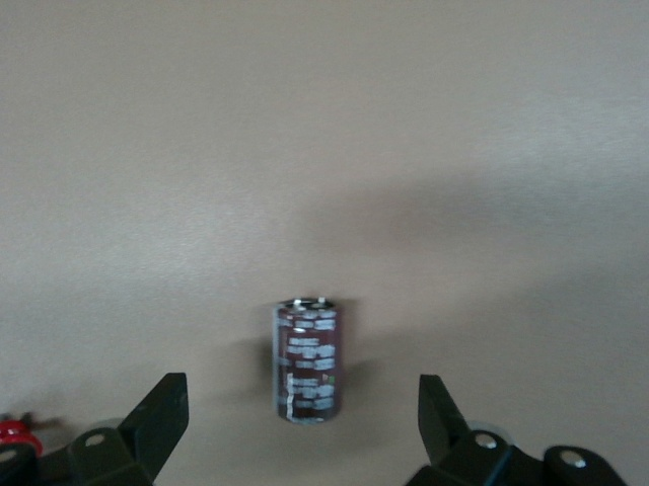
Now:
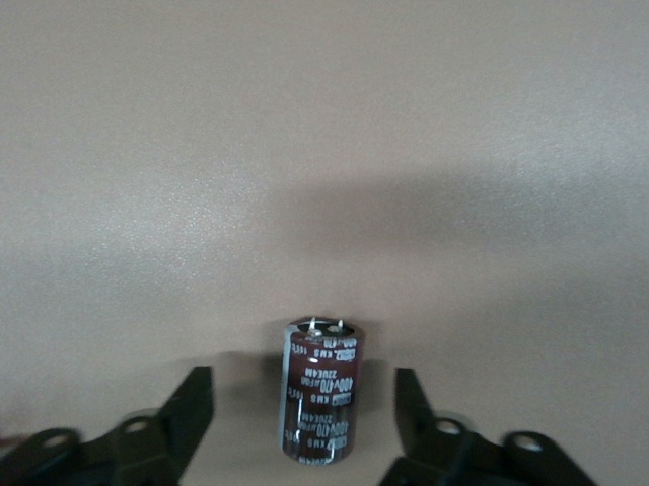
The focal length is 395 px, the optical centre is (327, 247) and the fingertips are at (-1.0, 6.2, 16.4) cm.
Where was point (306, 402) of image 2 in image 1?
[292, 367]
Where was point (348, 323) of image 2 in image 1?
[331, 301]
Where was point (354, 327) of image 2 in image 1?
[336, 304]
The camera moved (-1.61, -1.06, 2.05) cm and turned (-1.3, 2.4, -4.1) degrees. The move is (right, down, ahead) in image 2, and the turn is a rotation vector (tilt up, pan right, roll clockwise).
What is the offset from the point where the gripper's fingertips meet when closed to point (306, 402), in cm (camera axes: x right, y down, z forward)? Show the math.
Same point in image 1: (292, 367)
Lens distortion: small
With the camera's turn undone = (292, 367) rotated by (1.3, -2.4, 4.1) degrees = (267, 354)
Parallax in y = 354 − 402 = -48 px
Pixels from centre = 354 − 247 = 107 px
Depth = (focal length × move down − pixels from centre × move ahead) ÷ parallax = (395 × (-1.06) − 107 × 2.05) ÷ (-48) = (-418.7 − 219.35) ÷ (-48) = -638.05 ÷ (-48) = 13.3 cm
Right of the camera = (x − centre x) × depth ÷ focal length = (306 − 327) × 13.3 ÷ 395 = -0.7 cm
Down from the camera = (y − centre y) × depth ÷ focal length = (402 − 247) × 13.3 ÷ 395 = 5.2 cm
From the fingertips = (right, down, depth) − fingertips = (-0.7, 5.2, 13.3) − (-1.0, 6.2, 16.4) = (0.3, -1.0, -3.1) cm
Between the fingers? maybe
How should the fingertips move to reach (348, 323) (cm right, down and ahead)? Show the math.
Same point in image 1: (331, 301)
Lens distortion: small
With the camera's turn undone = (331, 301) rotated by (1.3, -2.4, 4.1) degrees = (311, 291)
Parallax in x = 311 − 348 = -37 px
Pixels from centre = 311 − 327 = -16 px
Depth = (focal length × move right − pixels from centre × move ahead) ÷ parallax = (395 × (-1.61) − (-16) × 2.05) ÷ (-37) = (-635.95 − (-32.8)) ÷ (-37) = -603.15 ÷ (-37) = 16.3 cm
Right of the camera = (x − centre x) × depth ÷ focal length = (348 − 327) × 16.3 ÷ 395 = 0.9 cm
Down from the camera = (y − centre y) × depth ÷ focal length = (323 − 247) × 16.3 ÷ 395 = 3.1 cm
From the fingertips = (right, down, depth) − fingertips = (0.9, 3.1, 16.3) − (-1.0, 6.2, 16.4) = (1.9, -3.1, -0.1) cm
Between the fingers? no
